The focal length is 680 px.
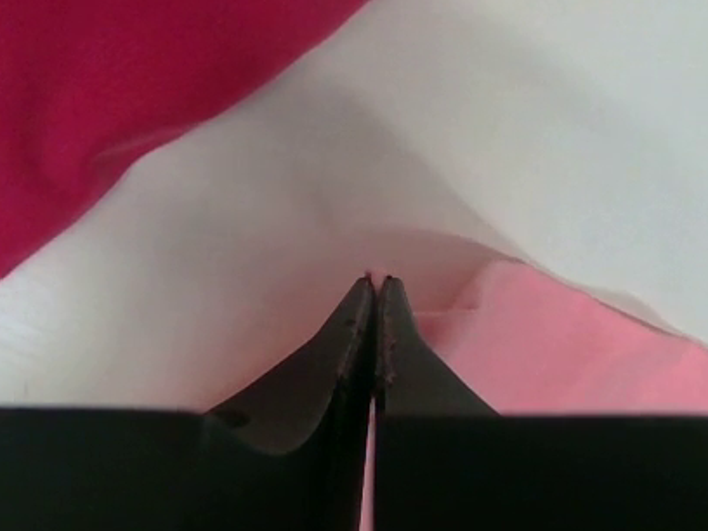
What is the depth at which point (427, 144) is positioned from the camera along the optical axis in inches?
7.94

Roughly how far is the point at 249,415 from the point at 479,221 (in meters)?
0.15

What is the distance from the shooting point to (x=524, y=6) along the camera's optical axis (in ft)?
0.64

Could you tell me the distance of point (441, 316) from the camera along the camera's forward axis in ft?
0.73

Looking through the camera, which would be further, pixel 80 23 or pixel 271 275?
pixel 271 275

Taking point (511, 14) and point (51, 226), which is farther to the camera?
point (511, 14)

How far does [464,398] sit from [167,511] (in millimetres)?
59

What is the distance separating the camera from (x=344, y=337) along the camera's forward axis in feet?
0.36

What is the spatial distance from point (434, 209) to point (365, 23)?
6.0 centimetres

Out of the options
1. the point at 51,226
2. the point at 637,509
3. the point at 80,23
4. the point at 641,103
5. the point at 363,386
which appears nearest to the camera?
the point at 637,509

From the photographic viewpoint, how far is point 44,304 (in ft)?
0.62

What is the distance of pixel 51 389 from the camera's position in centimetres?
19.6

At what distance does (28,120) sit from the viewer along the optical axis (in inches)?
5.79

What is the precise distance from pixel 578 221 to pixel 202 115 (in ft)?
0.43

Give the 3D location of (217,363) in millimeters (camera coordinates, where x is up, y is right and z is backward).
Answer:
(-29, -40, -207)

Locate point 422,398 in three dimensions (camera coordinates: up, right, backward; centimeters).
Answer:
(-1.6, 0.9, -8.5)

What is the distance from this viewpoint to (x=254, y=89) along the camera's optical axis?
16.5 cm

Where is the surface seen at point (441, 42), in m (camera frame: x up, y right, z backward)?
(0.065, 0.025, -0.192)

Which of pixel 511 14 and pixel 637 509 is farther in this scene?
pixel 511 14

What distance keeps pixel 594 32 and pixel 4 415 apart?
0.21 meters

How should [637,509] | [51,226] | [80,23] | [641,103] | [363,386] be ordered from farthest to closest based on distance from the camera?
[641,103]
[51,226]
[80,23]
[363,386]
[637,509]

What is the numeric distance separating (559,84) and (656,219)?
0.07m

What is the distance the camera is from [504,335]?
0.23 m
